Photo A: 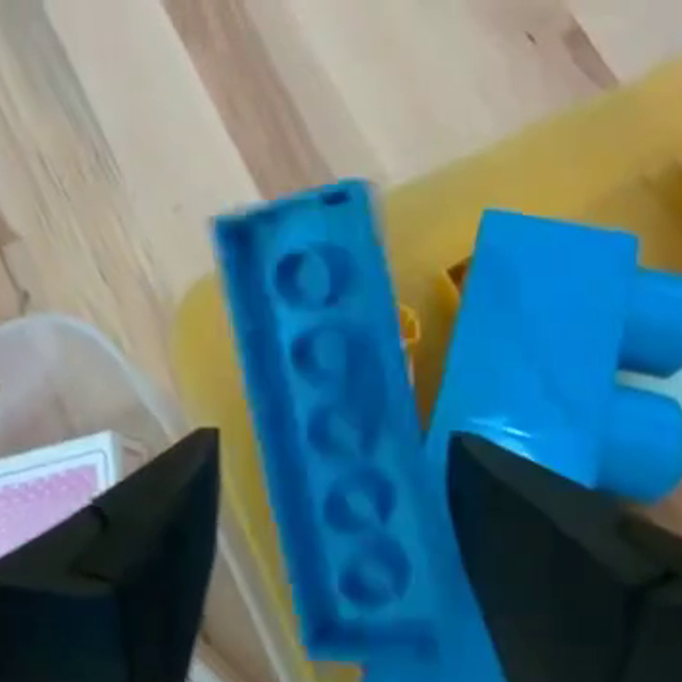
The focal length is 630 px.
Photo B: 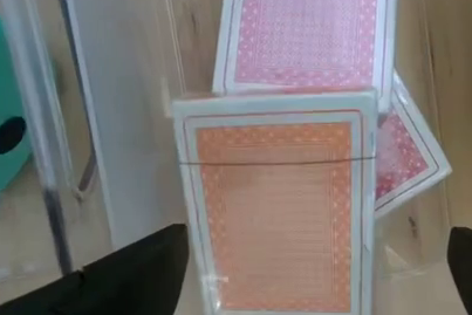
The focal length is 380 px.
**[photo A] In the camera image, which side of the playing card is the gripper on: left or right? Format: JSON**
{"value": "right"}

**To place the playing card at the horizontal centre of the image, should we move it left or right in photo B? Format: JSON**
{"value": "left"}

